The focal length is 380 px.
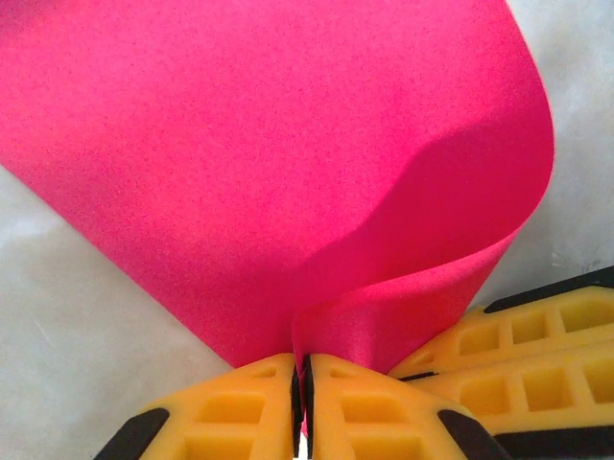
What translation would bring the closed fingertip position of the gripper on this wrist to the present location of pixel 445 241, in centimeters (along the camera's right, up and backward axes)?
(3.7, 3.2, -0.4)

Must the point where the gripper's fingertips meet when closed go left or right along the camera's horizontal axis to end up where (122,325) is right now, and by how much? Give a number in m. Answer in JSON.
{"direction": "left", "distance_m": 0.037}

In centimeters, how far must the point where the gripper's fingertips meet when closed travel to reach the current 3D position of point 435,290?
4.0

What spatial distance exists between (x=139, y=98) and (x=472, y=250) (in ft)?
0.287

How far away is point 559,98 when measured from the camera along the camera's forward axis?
0.336 ft

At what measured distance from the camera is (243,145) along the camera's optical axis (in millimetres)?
77

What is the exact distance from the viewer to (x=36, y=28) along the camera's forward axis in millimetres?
61

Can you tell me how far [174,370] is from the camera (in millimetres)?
83

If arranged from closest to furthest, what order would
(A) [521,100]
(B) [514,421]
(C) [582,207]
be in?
1. (B) [514,421]
2. (A) [521,100]
3. (C) [582,207]

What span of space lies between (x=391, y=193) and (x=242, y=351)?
0.167ft

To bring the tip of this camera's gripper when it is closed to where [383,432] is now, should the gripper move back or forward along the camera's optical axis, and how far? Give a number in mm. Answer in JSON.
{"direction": "back", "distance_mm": 36}

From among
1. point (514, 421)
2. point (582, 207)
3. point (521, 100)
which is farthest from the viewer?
point (582, 207)

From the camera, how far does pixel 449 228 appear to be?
97mm

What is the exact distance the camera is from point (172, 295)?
79mm

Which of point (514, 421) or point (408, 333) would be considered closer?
point (514, 421)

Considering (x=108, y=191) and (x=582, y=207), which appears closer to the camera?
(x=108, y=191)

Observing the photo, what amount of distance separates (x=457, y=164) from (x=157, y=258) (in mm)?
73

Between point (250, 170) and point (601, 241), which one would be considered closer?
point (250, 170)

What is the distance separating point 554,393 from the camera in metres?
0.073

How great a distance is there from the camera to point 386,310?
96 millimetres

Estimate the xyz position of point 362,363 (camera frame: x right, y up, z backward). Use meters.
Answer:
(0.016, -0.034, -0.097)

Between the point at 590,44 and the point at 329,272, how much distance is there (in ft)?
0.311

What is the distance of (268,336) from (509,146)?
0.256 ft

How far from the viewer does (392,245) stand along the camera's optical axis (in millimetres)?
93

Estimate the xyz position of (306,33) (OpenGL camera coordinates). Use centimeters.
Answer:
(0.1, 4.0, -7.5)

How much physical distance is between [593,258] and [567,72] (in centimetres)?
6.1

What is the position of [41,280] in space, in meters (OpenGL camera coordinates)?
(-0.049, -0.009, -0.070)
